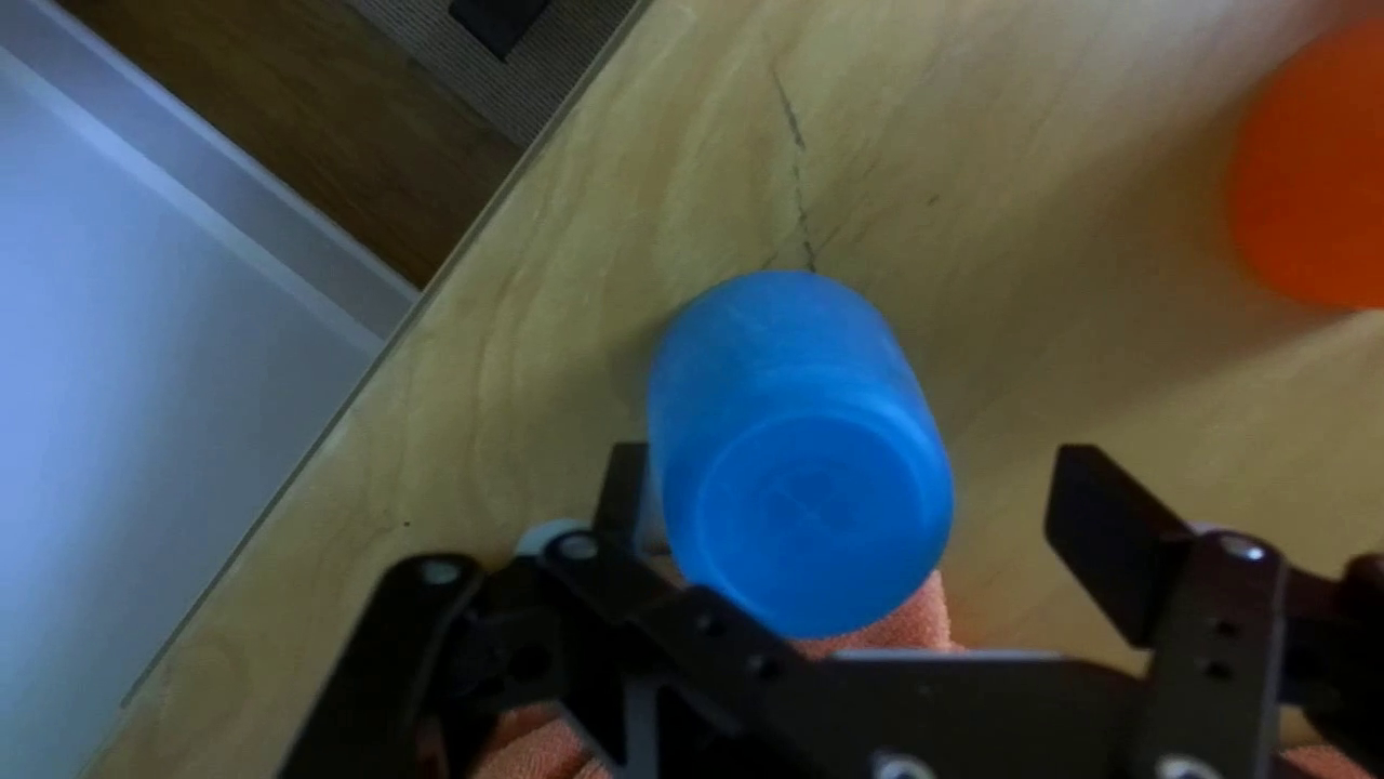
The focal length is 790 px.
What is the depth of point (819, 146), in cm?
21.4
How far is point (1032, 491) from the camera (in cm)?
24.1
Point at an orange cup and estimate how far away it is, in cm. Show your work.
Pixel: (1314, 174)
Edges: (1303, 48), (1303, 302)
Size in pixels = 302 - 48 = 254 px
Physical size ≈ 6.6 cm
Depth = focal length * physical size / size in pixels = 790 * 6.6 / 254 = 20.5 cm
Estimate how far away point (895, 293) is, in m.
0.23
